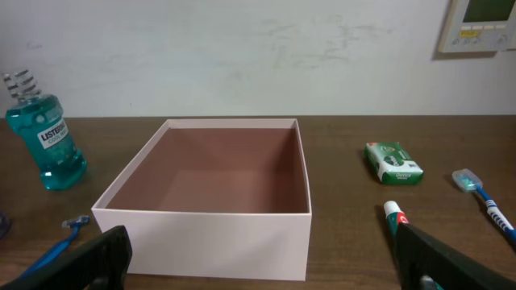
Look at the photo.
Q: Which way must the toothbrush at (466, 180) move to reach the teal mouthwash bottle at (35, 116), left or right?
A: left
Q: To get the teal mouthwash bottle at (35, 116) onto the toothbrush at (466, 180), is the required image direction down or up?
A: down
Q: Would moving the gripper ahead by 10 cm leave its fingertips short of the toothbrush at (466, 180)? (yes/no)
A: yes
